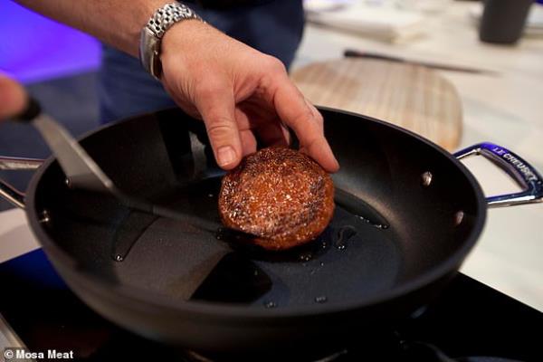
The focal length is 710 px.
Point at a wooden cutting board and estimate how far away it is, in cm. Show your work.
Location: (387, 94)
Endpoints: (295, 71), (460, 116)
Size in the image = √((460 - 295)² + (116 - 71)²) = 171 px
Physical size ≈ 19.0 cm
Distance = focal length × physical size / size in the image = 710 × 19.0 / 171 = 78.9 cm
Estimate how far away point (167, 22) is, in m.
0.558
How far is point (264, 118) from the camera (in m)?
0.603
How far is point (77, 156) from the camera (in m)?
0.431
